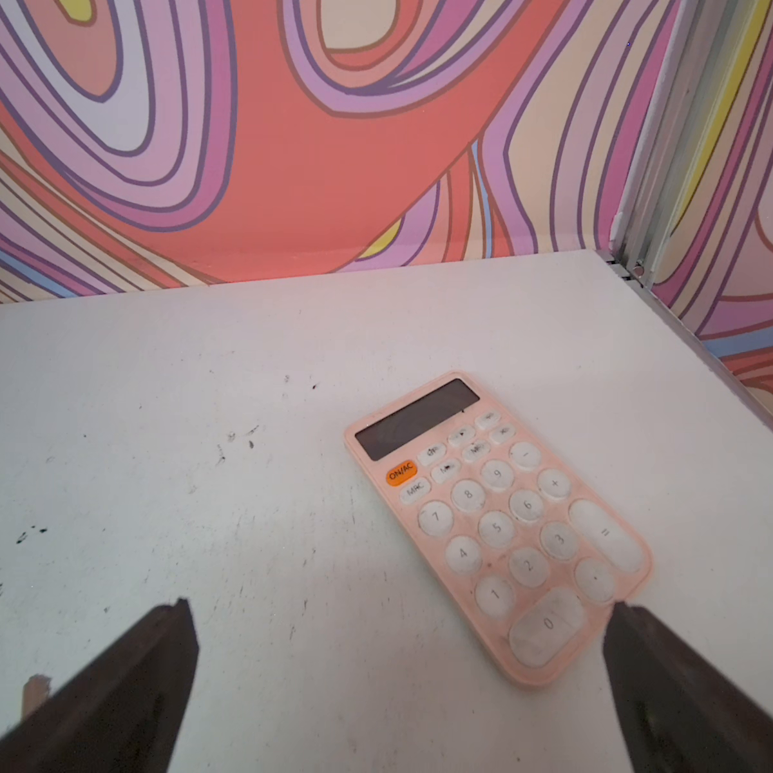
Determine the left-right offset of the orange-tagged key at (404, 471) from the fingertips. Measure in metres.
left: 0.003
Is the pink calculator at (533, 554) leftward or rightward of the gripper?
right
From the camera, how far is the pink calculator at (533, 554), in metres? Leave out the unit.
0.195
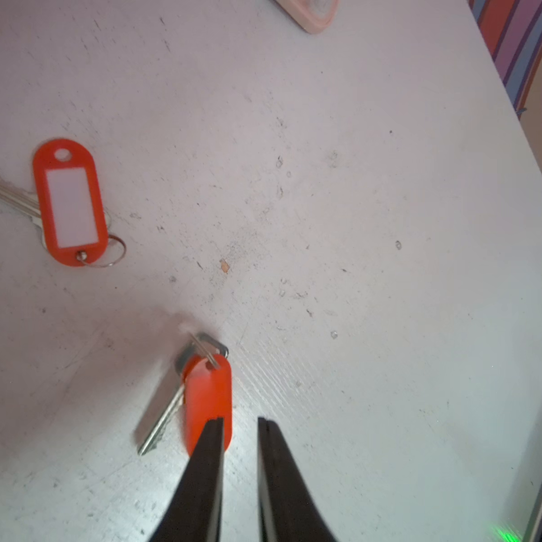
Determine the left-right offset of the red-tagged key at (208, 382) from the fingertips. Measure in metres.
left: 0.013
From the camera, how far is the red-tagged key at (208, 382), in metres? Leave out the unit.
0.132
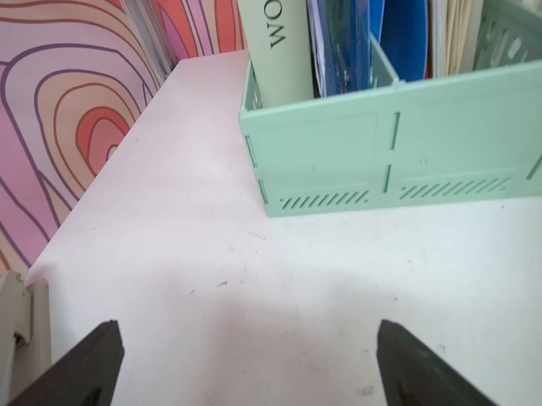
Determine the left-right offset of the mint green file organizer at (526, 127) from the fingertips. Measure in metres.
right: 0.143
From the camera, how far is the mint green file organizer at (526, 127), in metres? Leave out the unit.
0.140
